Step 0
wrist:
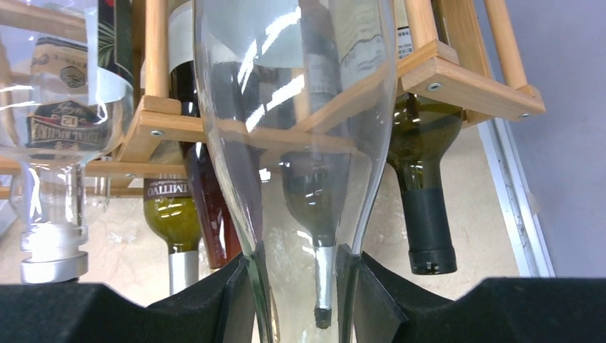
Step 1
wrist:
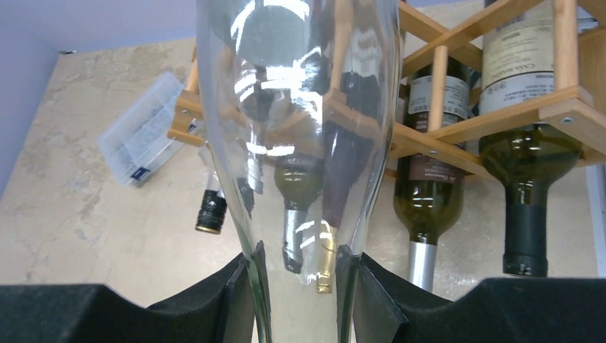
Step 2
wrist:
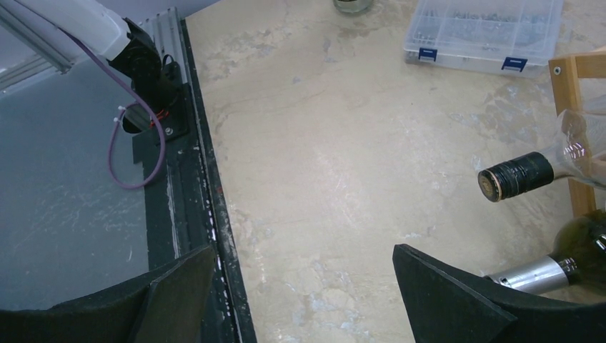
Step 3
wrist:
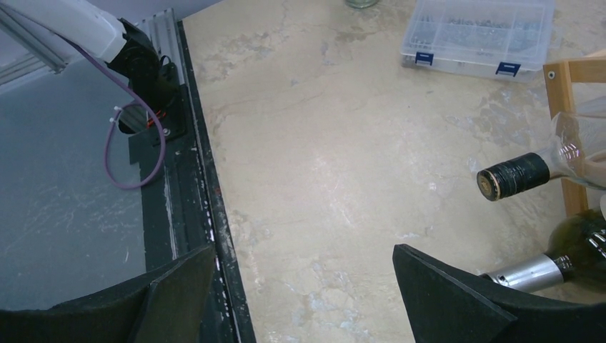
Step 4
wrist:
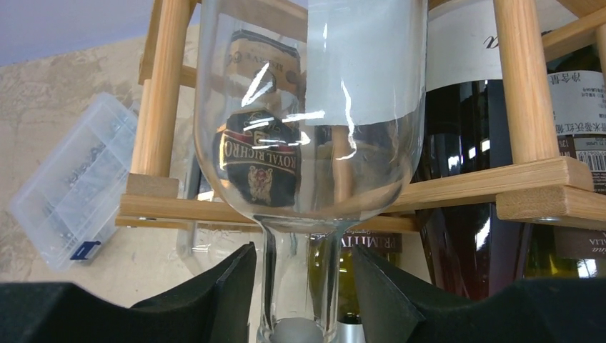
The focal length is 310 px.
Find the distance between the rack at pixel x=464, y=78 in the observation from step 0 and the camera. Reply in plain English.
Approximately 15.2cm.

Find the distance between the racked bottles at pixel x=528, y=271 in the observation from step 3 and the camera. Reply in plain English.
Its depth is about 28.0cm.

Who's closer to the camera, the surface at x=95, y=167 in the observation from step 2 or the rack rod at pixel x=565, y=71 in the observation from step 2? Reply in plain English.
The rack rod at pixel x=565, y=71 in the observation from step 2, it seems.

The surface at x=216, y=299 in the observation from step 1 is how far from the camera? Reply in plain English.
7.6cm, roughly.

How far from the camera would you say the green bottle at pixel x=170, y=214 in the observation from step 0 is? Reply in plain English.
I'd estimate 30.0cm.

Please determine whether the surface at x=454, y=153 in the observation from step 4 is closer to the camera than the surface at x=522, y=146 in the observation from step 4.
No.

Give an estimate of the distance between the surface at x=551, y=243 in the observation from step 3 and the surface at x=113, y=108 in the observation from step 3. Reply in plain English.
~75.1cm

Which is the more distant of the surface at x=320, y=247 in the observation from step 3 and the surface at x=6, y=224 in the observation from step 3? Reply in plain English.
It's the surface at x=6, y=224 in the observation from step 3.

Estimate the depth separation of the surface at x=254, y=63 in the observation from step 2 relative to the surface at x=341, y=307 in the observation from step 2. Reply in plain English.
The gap is 22.5cm.

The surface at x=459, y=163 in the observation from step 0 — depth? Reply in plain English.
Around 36.3cm.

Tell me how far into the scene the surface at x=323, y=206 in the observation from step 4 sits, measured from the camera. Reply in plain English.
The depth is 11.3cm.

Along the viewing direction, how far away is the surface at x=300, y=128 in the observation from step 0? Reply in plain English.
11.1cm from the camera.

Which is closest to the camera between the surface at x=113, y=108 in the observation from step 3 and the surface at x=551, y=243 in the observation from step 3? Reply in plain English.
That's the surface at x=551, y=243 in the observation from step 3.

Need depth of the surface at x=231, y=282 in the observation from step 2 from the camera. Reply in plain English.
It's 43.1cm away.

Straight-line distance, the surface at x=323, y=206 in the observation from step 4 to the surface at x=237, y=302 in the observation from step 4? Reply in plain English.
Around 4.3cm.

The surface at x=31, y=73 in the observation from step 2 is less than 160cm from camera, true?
Yes.

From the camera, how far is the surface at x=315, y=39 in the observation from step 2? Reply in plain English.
The depth is 59.5cm.

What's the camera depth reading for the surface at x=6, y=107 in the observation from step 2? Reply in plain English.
Estimated at 74.6cm.

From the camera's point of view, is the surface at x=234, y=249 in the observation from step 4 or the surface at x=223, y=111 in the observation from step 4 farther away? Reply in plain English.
The surface at x=234, y=249 in the observation from step 4 is more distant.

